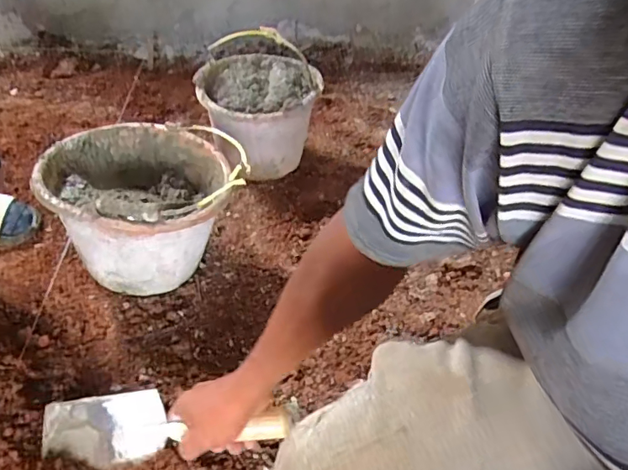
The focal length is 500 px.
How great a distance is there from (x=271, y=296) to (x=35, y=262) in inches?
15.77

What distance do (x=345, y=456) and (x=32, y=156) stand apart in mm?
1070

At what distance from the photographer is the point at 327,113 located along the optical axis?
1.33m

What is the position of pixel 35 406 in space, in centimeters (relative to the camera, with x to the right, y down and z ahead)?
(-35.7, 22.1, 61.4)

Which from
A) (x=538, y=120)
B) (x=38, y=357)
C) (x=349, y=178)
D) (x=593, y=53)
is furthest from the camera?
(x=349, y=178)

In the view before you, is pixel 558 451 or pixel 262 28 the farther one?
pixel 262 28

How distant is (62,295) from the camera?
0.77 m

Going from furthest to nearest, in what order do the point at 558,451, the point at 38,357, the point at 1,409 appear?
the point at 38,357 → the point at 1,409 → the point at 558,451

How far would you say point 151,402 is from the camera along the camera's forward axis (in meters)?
0.60

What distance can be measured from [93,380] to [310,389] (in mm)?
295

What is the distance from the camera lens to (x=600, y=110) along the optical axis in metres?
0.20

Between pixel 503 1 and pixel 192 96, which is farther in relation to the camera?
pixel 192 96

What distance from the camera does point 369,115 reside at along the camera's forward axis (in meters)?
1.35

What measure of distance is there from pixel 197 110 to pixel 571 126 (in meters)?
1.14

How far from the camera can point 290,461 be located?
0.28 metres

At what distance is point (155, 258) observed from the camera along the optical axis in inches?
27.50

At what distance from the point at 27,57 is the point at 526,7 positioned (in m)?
1.61

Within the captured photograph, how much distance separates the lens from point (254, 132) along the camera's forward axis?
930 mm

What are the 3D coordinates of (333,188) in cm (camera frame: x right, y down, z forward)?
(3.9, -10.0, 106.4)

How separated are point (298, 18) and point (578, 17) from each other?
1.51 meters

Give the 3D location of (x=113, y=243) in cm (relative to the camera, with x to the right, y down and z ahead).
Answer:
(-28.1, 1.2, 67.4)

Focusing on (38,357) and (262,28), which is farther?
(262,28)

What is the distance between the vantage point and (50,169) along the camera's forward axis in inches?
28.29
